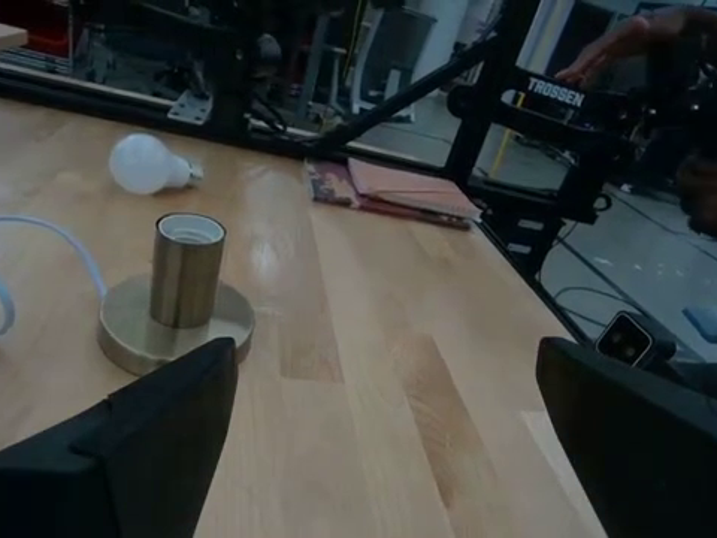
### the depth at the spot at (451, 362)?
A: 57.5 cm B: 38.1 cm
B

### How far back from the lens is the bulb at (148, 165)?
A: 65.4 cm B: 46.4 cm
B

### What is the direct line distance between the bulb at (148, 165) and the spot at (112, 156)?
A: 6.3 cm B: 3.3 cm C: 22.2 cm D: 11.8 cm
B

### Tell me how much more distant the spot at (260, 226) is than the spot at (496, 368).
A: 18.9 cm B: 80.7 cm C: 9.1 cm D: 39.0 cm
C

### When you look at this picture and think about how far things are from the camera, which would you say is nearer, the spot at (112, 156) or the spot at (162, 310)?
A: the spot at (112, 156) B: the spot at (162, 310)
B

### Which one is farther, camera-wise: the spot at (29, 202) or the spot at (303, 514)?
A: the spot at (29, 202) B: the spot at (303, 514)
A

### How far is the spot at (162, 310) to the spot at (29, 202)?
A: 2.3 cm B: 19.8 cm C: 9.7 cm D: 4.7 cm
B

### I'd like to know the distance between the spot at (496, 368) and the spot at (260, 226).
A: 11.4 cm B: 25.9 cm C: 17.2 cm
B

